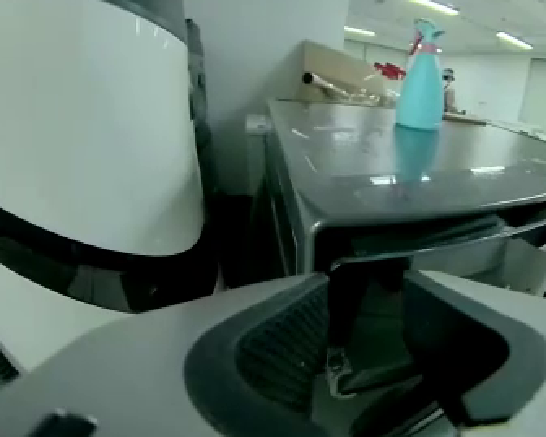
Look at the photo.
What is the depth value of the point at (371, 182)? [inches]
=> 5.4 in.
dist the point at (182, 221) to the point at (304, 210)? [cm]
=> 26.9 cm.
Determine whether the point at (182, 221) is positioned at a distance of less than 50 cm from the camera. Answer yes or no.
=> Yes.
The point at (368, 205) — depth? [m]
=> 0.124 m.
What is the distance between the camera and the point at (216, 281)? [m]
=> 0.503 m.
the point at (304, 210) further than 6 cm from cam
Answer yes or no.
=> Yes.
